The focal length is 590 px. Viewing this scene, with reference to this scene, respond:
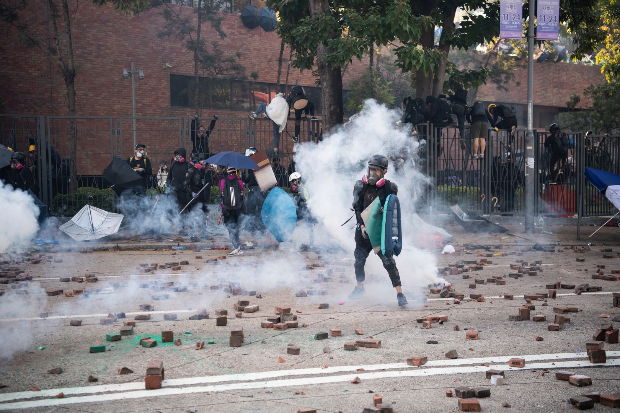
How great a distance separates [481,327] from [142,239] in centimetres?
907

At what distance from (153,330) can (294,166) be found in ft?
25.9

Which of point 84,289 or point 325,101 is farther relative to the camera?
point 325,101

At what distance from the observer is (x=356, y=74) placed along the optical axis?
2930cm

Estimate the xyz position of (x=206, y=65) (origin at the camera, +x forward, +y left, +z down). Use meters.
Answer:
(24.00, 4.26, -5.76)

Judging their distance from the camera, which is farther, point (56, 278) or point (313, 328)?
point (56, 278)

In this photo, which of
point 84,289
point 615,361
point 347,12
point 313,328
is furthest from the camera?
point 347,12

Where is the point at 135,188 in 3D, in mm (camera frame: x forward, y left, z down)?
(13359, 3977, -415)

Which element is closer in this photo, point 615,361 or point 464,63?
point 615,361

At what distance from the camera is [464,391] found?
4.05 meters

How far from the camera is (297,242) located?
12.5 m

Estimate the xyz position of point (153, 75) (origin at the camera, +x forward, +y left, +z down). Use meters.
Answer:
(23.61, 6.32, -5.30)

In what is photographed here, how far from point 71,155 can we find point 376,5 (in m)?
8.94

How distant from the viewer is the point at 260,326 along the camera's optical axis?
5.96 metres

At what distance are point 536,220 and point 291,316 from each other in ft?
37.2

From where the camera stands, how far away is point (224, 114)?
983 inches

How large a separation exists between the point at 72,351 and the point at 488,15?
14699 mm

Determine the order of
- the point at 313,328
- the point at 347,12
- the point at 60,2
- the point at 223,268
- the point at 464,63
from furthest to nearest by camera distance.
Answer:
1. the point at 464,63
2. the point at 60,2
3. the point at 347,12
4. the point at 223,268
5. the point at 313,328

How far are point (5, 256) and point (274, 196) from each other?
513 centimetres

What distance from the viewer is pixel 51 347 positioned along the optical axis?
17.0 feet

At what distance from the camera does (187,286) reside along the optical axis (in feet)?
26.5

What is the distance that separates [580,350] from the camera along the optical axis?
5.20 meters

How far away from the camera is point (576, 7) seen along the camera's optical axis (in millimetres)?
16031
